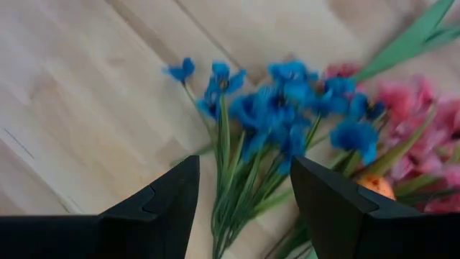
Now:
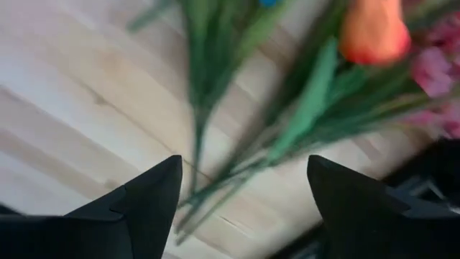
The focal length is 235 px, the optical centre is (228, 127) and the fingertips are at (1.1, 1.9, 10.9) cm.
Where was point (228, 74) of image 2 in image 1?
[245, 221]
